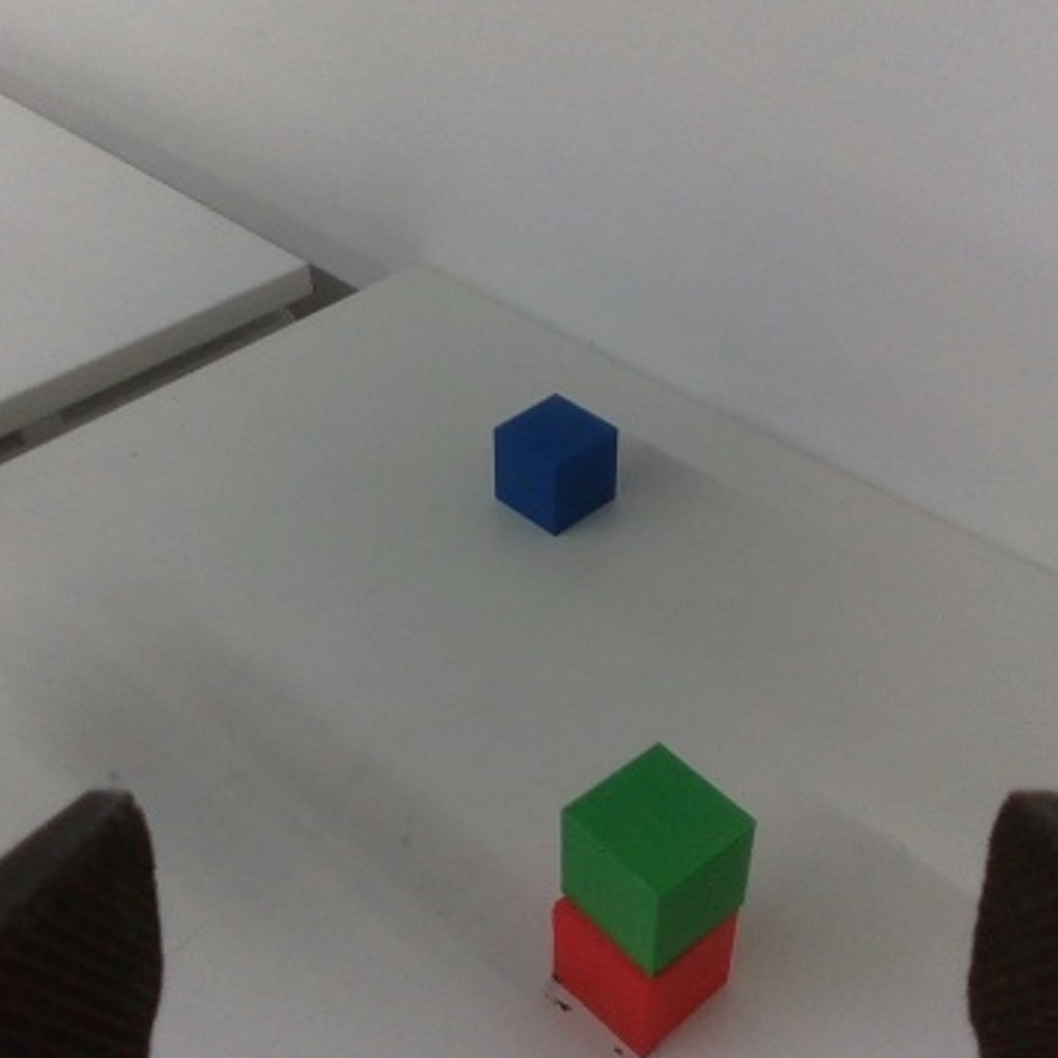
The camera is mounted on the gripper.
Taking depth into account, the red cube near column 645, row 1002 and the blue cube near column 558, row 445 are 33.0cm apart.
